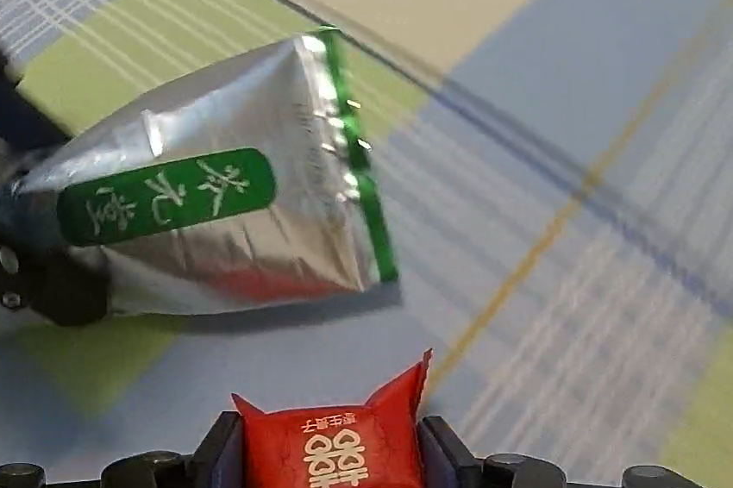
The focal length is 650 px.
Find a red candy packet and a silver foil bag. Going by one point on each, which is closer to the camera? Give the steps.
Red candy packet: at (321, 467), depth ≈ 12.6 cm
Silver foil bag: at (225, 190), depth ≈ 16.7 cm
Depths: 12.6 < 16.7
Closer: red candy packet
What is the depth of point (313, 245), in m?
0.175
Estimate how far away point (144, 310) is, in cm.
18.0
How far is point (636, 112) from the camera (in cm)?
21.9
